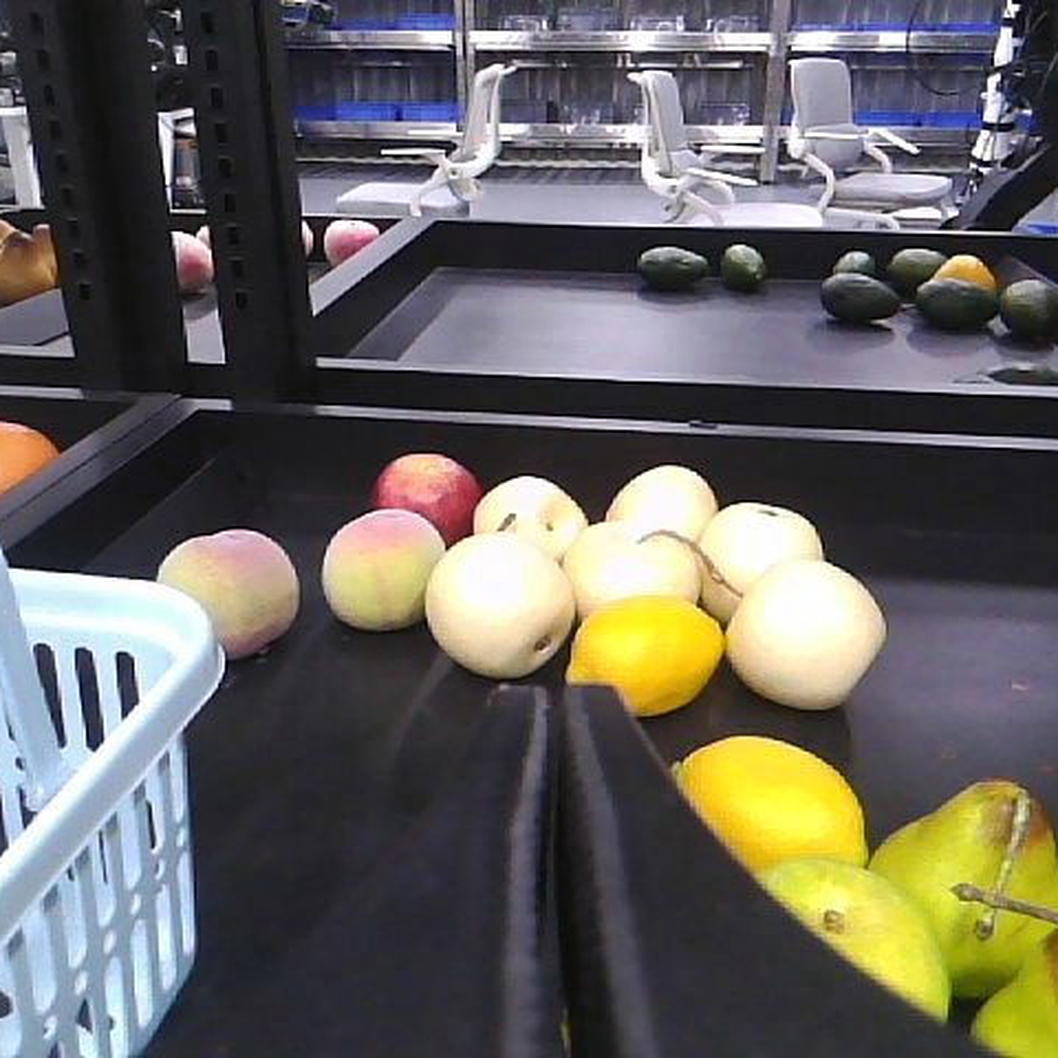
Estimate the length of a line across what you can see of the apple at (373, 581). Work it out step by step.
Physical size ≈ 7.7 cm
Opposite edges: (359, 626), (398, 509)
Size in pixels = √((398 - 359)² + (626 - 509)²) = 123 px
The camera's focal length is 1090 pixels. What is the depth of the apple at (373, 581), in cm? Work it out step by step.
Distance from the camera = focal length × physical size / size in pixels = 1090 × 7.7 / 123 = 68.2 cm
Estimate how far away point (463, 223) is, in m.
1.602
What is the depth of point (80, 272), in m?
0.869
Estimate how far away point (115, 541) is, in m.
0.745
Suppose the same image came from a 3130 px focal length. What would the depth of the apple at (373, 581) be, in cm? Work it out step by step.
Distance from the camera = focal length × physical size / size in pixels = 3130 × 7.7 / 123 = 195.9 cm
